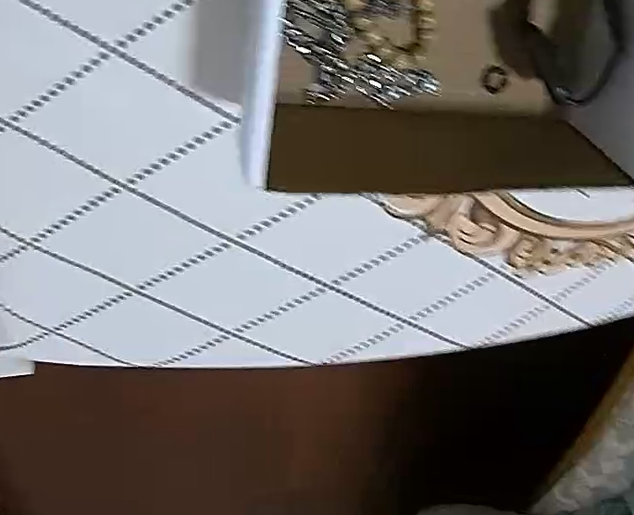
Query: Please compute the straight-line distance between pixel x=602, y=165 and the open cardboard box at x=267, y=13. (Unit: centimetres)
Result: I get 17.3 cm.
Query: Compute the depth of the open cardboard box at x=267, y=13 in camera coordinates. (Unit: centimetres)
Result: Approximately 15.4 cm.
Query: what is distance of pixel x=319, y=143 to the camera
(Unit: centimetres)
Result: Depth: 22.1 cm.
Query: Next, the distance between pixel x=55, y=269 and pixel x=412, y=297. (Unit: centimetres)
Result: Straight line: 20.2 cm.
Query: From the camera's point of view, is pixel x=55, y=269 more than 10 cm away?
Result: yes
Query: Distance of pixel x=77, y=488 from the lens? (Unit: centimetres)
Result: That's 123.0 cm.
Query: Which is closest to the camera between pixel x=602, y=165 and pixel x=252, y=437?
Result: Pixel x=602, y=165.
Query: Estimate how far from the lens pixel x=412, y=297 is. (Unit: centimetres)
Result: Pixel x=412, y=297 sits about 33.7 cm away.
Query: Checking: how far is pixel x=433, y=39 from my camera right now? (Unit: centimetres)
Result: Looks like 23.4 cm.
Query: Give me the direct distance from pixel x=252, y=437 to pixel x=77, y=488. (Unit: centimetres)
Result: Around 47.8 cm, point to point.
